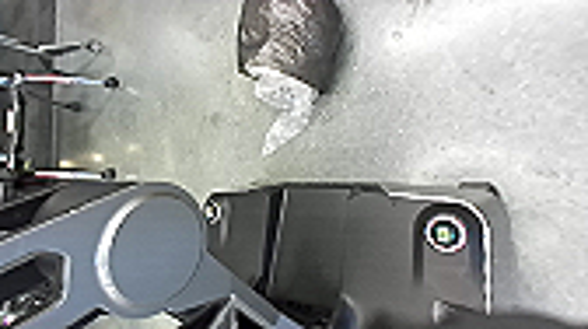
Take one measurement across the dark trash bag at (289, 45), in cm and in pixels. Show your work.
Physical span ≈ 26.6 cm
Edges: (239, 45), (337, 45)
Span in pixels = 337 - 239 = 98 px
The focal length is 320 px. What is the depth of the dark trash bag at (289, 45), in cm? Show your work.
Distance from the camera = focal length × physical span / span in pixels = 320 × 26.6 / 98 = 86.9 cm
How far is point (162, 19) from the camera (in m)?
1.46
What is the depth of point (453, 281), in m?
0.47
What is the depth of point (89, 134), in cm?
182.4
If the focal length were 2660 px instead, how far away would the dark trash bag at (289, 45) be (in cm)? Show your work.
Distance from the camera = focal length × physical span / span in pixels = 2660 × 26.6 / 98 = 722.0 cm
